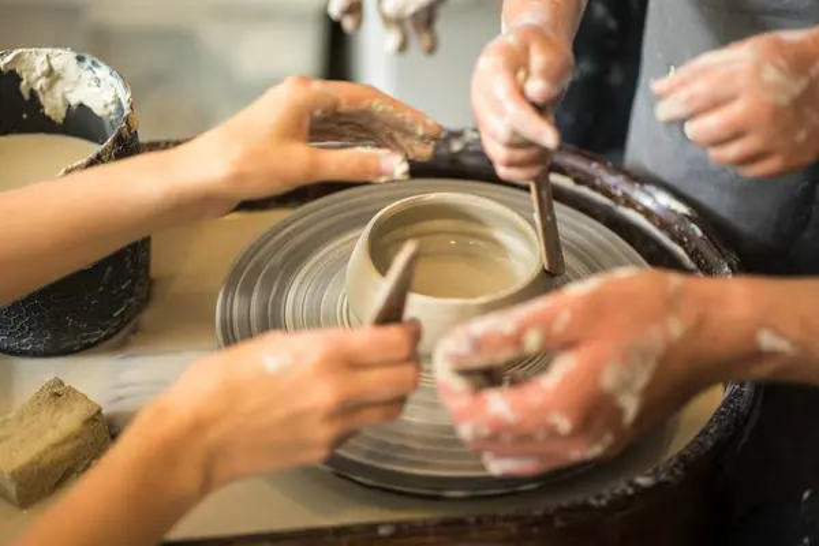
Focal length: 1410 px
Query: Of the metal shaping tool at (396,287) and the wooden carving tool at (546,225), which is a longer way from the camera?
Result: wooden carving tool
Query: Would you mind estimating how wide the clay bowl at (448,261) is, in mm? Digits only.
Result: 132
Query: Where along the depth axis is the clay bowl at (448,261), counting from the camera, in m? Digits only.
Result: 0.978
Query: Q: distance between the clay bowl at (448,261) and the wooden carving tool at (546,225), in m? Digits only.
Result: 0.078
